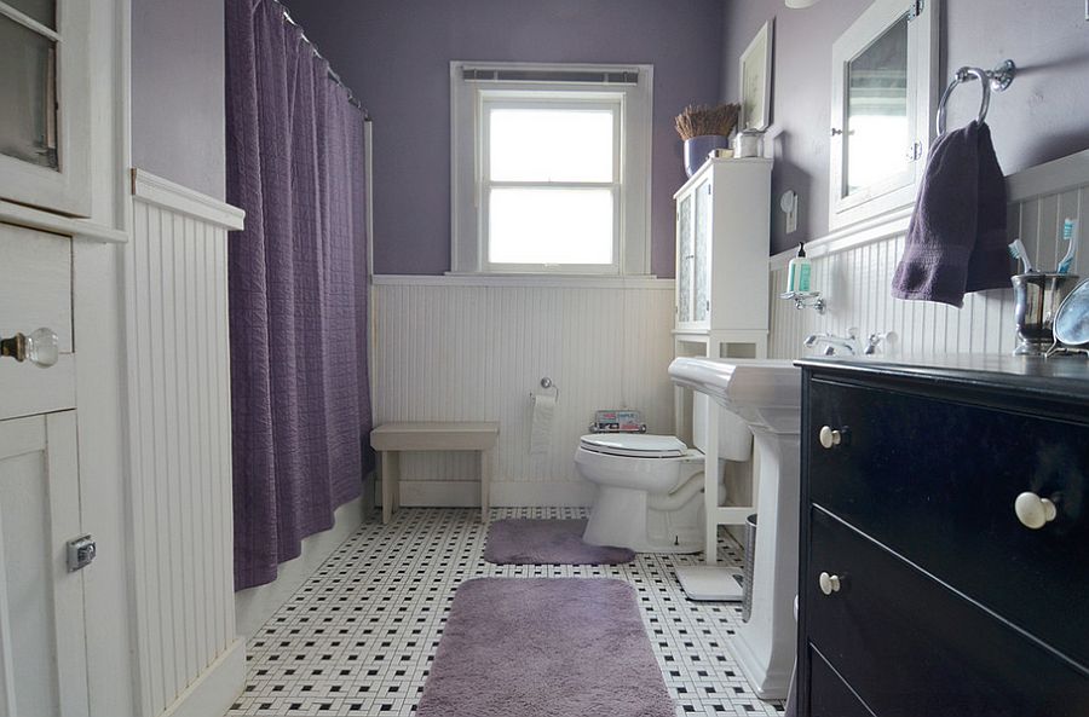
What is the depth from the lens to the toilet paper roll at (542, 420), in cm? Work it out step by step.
Edges: (545, 394), (539, 454)
Actual size across the view ≈ 31.7 cm
Size in the image = √((545 − 539)² + (454 − 394)²) = 60 px
Focal length ≈ 590 px
Depth = focal length × actual size / size in the image = 590 × 31.7 / 60 = 311.7 cm
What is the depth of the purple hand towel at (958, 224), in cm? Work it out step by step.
Edges: (953, 129), (953, 306)
Actual size across the view ≈ 34.7 cm
Size in the image = 306 − 129 = 177 px
Depth = focal length × actual size / size in the image = 590 × 34.7 / 177 = 115.7 cm
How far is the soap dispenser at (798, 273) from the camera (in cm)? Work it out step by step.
Edges: (801, 243), (800, 295)
Actual size across the view ≈ 17.5 cm
Size in the image = √((801 − 800)² + (295 − 243)²) = 52 px
Depth = focal length × actual size / size in the image = 590 × 17.5 / 52 = 198.6 cm
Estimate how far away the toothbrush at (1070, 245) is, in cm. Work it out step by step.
Edges: (1072, 218), (1063, 274)
Actual size across the view ≈ 9.0 cm
Size in the image = √((1072 − 1063)² + (274 − 218)²) = 57 px
Depth = focal length × actual size / size in the image = 590 × 9.0 / 57 = 93.2 cm
